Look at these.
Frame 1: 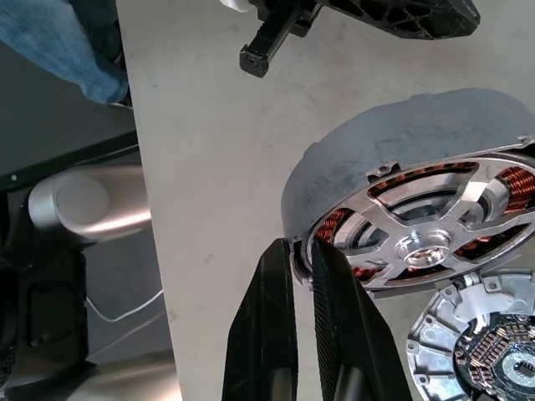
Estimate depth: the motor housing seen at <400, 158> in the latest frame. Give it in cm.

7.6 centimetres

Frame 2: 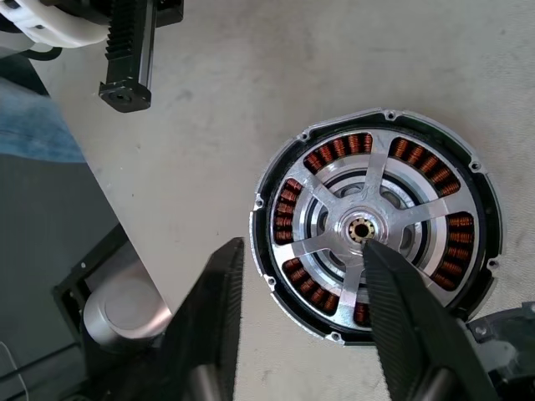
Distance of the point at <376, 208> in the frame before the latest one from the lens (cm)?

9.0 centimetres

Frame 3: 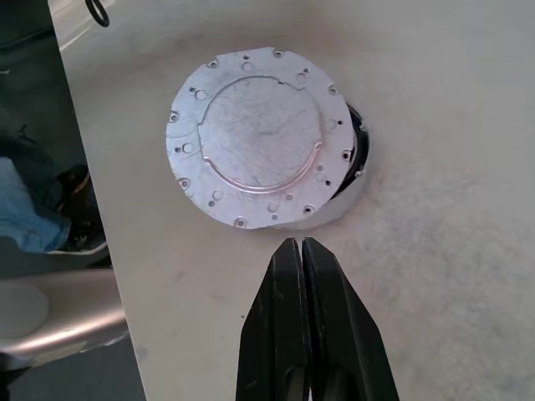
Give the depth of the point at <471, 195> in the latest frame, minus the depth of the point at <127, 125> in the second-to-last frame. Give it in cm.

-3.6 centimetres

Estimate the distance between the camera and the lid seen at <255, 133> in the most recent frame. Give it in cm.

16.3 centimetres

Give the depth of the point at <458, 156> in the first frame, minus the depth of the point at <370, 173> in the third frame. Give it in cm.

-13.1 centimetres

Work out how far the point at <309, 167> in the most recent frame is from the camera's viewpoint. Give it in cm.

15.9 centimetres

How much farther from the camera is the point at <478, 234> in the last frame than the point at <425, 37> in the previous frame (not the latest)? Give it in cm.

2.4 centimetres

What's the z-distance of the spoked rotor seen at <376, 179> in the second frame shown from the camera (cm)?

12.1 centimetres

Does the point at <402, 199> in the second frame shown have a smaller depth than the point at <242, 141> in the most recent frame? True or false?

true

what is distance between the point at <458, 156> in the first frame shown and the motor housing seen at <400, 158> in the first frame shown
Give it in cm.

1.2 centimetres

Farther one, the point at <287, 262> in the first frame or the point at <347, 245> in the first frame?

the point at <347, 245> in the first frame

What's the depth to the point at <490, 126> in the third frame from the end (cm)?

7.7 centimetres

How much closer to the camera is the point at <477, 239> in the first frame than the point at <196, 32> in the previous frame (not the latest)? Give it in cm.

9.1 centimetres

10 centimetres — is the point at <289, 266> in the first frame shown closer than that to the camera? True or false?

true

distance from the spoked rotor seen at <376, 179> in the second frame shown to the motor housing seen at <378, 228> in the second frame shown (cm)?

2.0 centimetres

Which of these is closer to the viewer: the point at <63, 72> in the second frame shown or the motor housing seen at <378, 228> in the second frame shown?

the motor housing seen at <378, 228> in the second frame shown

